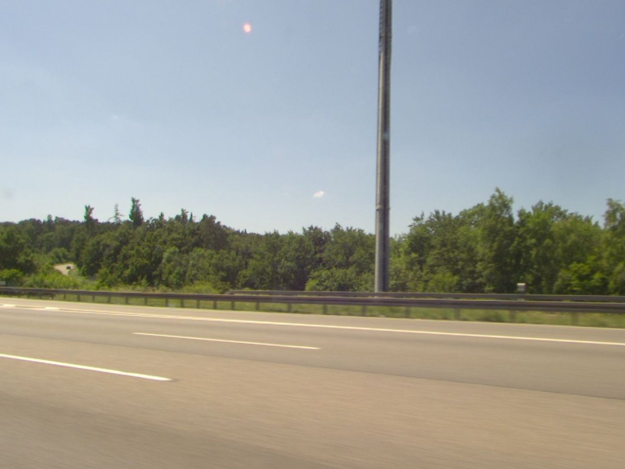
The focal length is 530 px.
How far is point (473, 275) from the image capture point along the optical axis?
54.8m

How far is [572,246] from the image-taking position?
48.3 meters

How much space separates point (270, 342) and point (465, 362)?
15.0 ft

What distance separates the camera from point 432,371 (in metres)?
7.96

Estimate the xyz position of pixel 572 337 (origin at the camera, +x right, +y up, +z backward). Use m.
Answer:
(6.31, -2.40, -12.49)

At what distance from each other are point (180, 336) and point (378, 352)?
5.17 m

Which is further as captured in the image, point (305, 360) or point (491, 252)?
point (491, 252)

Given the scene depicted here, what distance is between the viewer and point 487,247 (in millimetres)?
52814

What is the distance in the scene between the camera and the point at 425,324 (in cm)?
1663

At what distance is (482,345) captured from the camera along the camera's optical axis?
11.0 metres

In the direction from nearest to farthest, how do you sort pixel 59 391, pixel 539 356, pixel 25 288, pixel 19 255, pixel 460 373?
pixel 59 391 < pixel 460 373 < pixel 539 356 < pixel 25 288 < pixel 19 255

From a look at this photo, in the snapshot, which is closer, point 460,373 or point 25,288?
point 460,373

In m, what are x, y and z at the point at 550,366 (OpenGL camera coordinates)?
(3.91, -2.06, -8.41)

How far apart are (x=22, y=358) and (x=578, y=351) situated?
1036 centimetres

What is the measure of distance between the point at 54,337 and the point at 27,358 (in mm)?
3249

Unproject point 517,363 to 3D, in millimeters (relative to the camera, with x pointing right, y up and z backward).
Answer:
(3519, -2114, -8845)

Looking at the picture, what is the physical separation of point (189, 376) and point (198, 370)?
483 millimetres

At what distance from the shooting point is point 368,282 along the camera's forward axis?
204 feet

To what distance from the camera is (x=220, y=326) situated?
1506 cm

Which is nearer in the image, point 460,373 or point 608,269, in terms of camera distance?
point 460,373

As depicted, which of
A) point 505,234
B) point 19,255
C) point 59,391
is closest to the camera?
point 59,391

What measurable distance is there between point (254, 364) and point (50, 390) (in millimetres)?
3041

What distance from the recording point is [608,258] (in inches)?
1794
